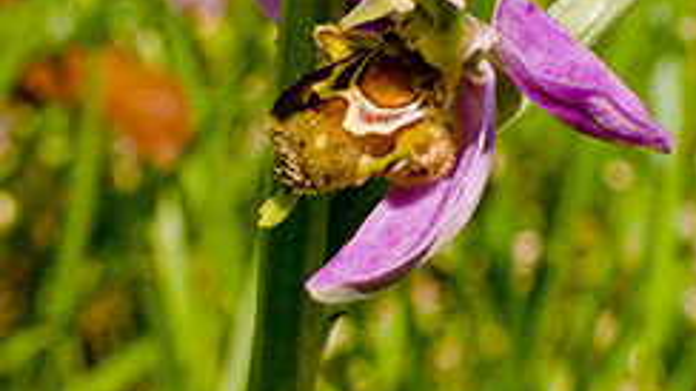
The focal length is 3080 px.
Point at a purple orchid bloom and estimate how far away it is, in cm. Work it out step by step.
Location: (426, 109)
Edge pixels: (280, 164), (589, 49)
Apparent size = sqrt((589 - 280)^2 + (164 - 49)^2) = 330 px
Physical size: about 1.6 cm
Distance from the camera = focal length * physical size / apparent size = 3080 * 1.6 / 330 = 14.9 cm
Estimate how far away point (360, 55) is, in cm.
14.8
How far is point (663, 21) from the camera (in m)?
0.211
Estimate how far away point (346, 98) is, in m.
0.146
